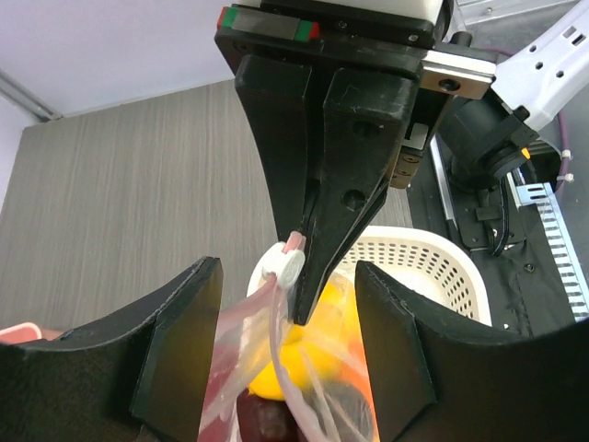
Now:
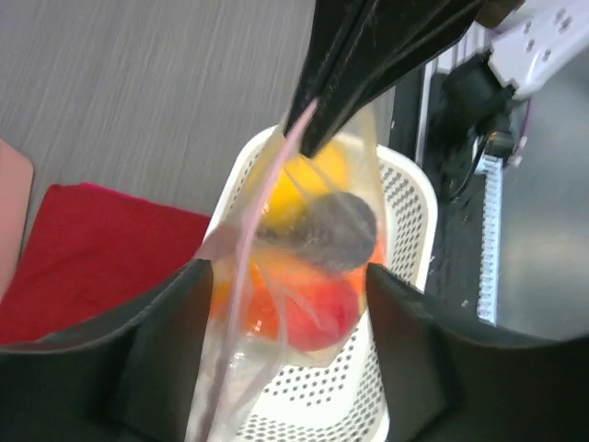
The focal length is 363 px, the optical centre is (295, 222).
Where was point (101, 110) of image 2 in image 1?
[129, 269]
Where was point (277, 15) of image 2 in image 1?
hidden
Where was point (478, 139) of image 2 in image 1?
[511, 171]
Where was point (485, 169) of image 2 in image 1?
[532, 199]
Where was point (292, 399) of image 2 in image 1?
out of view
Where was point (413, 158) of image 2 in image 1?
[442, 214]
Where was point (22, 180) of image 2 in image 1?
hidden
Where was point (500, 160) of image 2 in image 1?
[547, 185]
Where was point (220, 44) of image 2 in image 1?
[217, 170]
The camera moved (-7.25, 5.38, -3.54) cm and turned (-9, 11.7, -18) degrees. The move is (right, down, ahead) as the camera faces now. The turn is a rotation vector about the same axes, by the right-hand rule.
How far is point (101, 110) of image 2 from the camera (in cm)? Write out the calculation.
In image 1: (129, 269)
Lens distortion: small
Without the rotation = (129, 269) rotated by (9, -11.7, 18) degrees = (31, 142)
Parallax in x = 31 − 101 = -70 px
Pixels from centre = 31 − 295 = -264 px
Depth = (focal length × move right − pixels from centre × move ahead) / parallax = (363 × (-7.25) − (-264) × (-3.54)) / (-70) = (-2631.75 − 934.56) / (-70) = -3566.31 / (-70) = 50.9 cm
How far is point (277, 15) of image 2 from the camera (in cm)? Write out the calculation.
In image 1: hidden, so can't triangulate
Depth ≈ 56.6 cm
